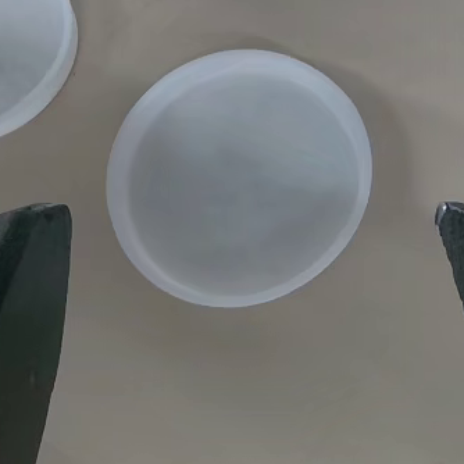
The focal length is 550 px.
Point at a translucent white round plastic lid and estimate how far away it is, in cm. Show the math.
Location: (239, 179)
Edge pixels: (107, 178), (370, 178)
Apparent span = 370 - 107 = 263 px
Actual span ≈ 6.2 cm
Depth = focal length * actual span / apparent span = 550 * 6.2 / 263 = 13.0 cm
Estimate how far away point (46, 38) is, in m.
0.160
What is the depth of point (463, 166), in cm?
11.6
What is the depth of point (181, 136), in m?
0.134
